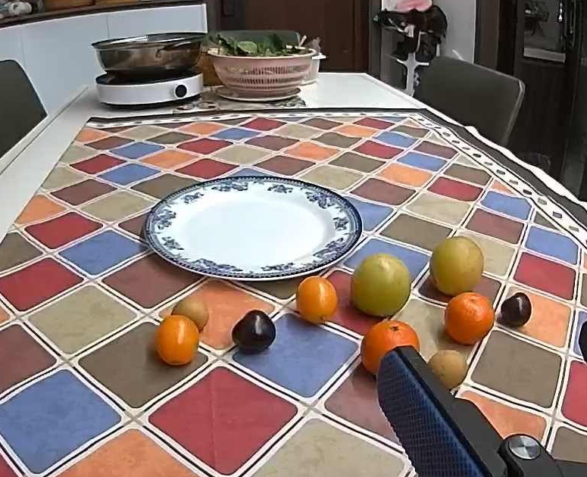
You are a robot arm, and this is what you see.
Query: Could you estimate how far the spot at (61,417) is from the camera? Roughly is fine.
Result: 0.25 meters.
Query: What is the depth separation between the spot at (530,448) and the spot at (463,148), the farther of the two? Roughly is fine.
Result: 0.70 meters.
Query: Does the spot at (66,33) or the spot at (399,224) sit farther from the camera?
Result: The spot at (66,33).
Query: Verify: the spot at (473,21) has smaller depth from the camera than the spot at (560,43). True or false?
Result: True.
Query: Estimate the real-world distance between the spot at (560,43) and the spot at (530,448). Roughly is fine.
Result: 3.18 meters.
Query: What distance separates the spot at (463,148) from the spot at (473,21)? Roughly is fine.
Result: 1.55 meters.
